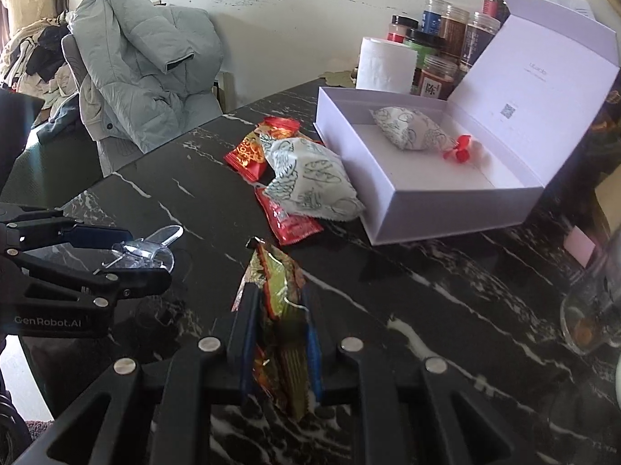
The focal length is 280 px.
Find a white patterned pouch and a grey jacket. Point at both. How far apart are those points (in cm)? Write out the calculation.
White patterned pouch: pixel (308, 181), depth ≈ 21.5 cm
Grey jacket: pixel (145, 59), depth ≈ 65.2 cm
Difference in the image plane ≈ 60.2 cm
Depth difference = 65.2 − 21.5 = 43.7 cm
Total distance = √(difference in the image plane² + depth difference²) = √(60.2² + 43.7²) = 74.4 cm
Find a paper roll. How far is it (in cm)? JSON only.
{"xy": [384, 64], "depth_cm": 33.5}
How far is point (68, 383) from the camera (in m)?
0.126
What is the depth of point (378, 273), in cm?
20.5
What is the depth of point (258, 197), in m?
0.261
